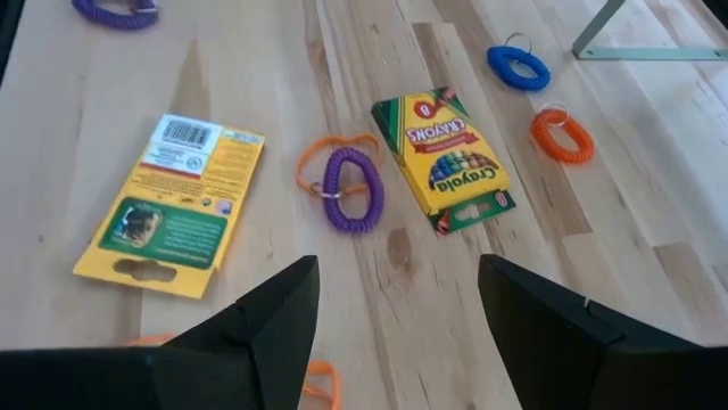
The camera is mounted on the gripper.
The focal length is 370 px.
> Trimming the image upward from its lower edge, which of the orange coil at (552, 117) or the blue coil at (504, 55) is the first to be trimmed off?
[A] the orange coil
[B] the blue coil
[A] the orange coil
> Which piece, right or left, would the purple coil at (349, 226) land in if the picture were sliced top to bottom at a point between the purple coil at (349, 226) and the orange coil at (552, 117)?
[A] left
[B] right
[A] left
> Would pushing the purple coil at (349, 226) toward the blue coil at (504, 55) send it rightward in this image?
[A] yes
[B] no
[A] yes
